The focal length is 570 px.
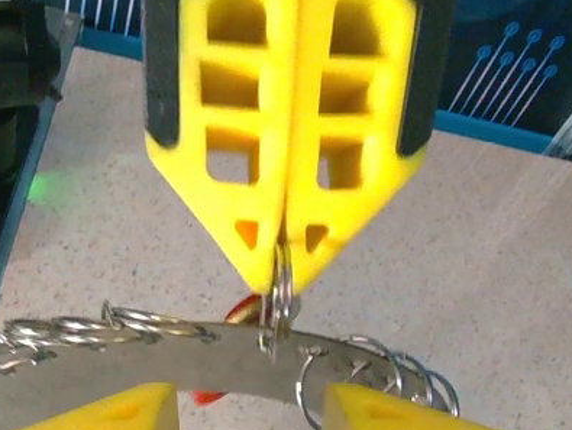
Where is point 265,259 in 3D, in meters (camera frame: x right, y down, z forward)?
(-0.004, 0.008, 0.105)

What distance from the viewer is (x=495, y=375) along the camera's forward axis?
465 millimetres

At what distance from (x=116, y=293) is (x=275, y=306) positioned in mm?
310

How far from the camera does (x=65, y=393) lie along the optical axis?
115 millimetres

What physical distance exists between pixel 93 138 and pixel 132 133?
40mm

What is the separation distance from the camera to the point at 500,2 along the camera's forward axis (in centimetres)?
73.6

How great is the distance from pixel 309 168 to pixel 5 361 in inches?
2.84

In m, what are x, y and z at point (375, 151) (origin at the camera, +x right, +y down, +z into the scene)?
(0.016, -0.011, 0.102)

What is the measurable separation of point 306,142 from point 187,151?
2.1cm

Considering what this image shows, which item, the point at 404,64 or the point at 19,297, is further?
the point at 19,297

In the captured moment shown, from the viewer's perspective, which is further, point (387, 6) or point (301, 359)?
point (301, 359)

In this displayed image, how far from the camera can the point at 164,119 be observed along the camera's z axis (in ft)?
0.309

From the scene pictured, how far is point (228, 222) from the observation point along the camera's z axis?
102 mm

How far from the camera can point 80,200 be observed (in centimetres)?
44.4

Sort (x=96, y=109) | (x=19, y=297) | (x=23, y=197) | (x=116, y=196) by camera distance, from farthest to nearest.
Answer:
(x=96, y=109)
(x=116, y=196)
(x=23, y=197)
(x=19, y=297)

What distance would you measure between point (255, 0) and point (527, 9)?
76.5 centimetres

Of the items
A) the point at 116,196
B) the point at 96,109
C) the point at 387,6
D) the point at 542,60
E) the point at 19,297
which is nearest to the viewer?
the point at 387,6

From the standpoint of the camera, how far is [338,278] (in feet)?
1.588

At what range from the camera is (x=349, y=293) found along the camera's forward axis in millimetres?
476

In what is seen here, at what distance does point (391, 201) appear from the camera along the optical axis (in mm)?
597

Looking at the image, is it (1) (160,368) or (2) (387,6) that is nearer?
(2) (387,6)

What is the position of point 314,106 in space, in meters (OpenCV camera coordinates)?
(0.005, -0.019, 0.097)
